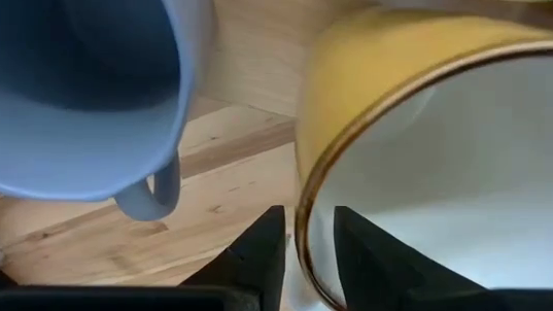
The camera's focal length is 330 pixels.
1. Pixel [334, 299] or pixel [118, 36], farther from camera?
Pixel [118, 36], it's more distant.
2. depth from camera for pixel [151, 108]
Looks like 0.143 m.
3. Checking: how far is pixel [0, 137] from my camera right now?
Somewhere near 0.107 m.
